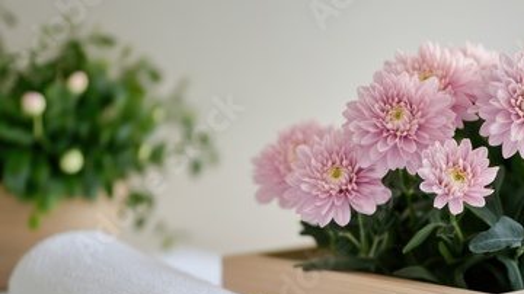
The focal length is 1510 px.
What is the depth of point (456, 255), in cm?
107.7
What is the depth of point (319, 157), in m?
1.033
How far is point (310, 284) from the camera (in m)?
1.100
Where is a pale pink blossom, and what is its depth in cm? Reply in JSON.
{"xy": [398, 120], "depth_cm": 100.0}
